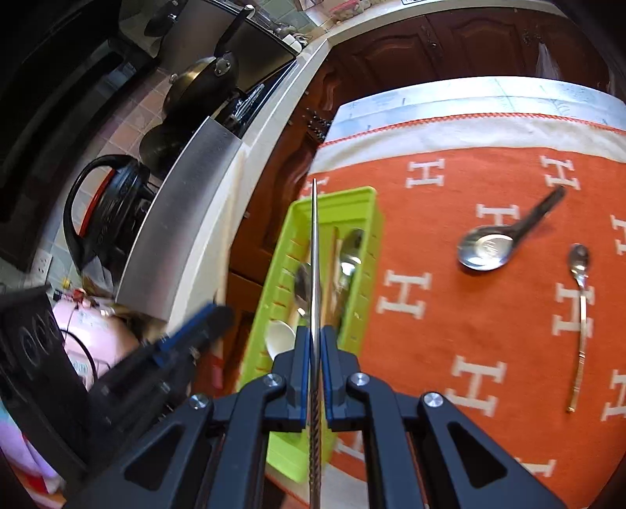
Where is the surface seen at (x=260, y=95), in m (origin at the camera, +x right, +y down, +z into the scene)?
(-0.149, -0.486, 0.526)

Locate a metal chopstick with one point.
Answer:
(315,251)

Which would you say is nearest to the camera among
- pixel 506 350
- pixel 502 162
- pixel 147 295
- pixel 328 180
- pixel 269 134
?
pixel 506 350

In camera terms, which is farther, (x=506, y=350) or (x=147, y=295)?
(x=147, y=295)

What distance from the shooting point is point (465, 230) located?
0.197 metres

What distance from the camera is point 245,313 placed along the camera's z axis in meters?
0.376

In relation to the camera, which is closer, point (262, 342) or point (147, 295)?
point (262, 342)

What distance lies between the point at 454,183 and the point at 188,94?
0.600 m

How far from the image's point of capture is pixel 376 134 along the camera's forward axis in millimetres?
322

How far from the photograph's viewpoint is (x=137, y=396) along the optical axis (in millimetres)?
84

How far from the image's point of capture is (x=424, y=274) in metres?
0.210

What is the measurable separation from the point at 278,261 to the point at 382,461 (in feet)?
0.830

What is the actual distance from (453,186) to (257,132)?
1.099 ft

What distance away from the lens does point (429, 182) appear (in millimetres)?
239

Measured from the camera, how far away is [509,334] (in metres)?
0.141

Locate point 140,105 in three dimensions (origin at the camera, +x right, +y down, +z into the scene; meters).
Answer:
(-0.657, -0.623, 0.563)

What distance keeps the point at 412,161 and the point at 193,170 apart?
1.076 feet

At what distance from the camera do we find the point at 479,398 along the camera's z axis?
0.452 feet

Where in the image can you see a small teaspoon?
(581, 309)

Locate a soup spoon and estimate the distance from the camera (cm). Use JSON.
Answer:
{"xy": [505, 235], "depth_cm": 16.4}
